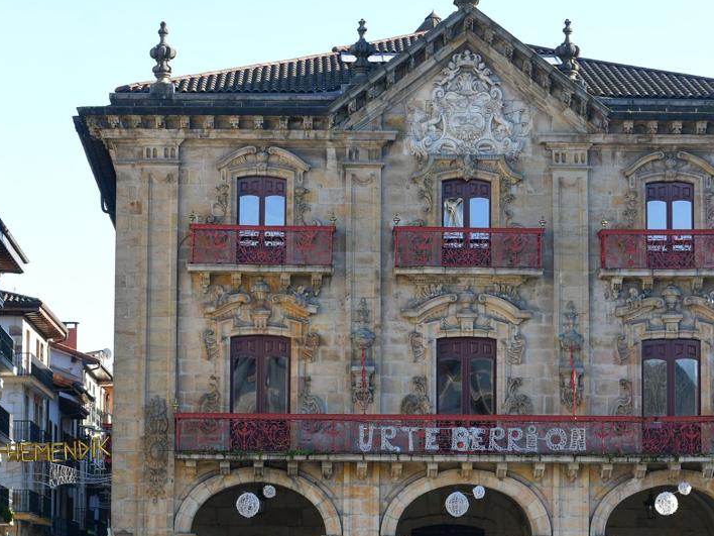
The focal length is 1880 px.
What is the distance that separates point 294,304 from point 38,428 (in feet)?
97.8

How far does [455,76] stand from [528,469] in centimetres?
852

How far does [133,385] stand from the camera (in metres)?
38.6

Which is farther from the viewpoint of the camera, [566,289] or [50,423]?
[50,423]

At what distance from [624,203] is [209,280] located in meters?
8.97

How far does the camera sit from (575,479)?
3868 cm

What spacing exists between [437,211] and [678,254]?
5.12 meters

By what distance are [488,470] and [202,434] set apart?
19.4 feet

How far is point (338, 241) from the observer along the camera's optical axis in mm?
39552

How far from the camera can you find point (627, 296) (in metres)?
39.8

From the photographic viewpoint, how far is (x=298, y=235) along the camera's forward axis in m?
39.1

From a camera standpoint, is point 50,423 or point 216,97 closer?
point 216,97

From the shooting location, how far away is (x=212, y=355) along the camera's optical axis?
128 feet

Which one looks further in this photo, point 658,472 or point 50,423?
point 50,423

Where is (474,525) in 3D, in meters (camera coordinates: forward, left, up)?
(41.00, -2.56, -5.60)

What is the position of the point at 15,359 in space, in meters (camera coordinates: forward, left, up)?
(63.21, 11.54, -3.10)

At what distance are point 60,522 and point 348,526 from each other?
35.6 metres

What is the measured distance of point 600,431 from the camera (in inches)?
1523

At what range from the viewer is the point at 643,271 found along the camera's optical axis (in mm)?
39406

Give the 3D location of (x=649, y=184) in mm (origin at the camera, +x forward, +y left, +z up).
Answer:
(40374, -6242, 1783)

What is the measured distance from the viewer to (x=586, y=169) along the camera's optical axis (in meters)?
40.1
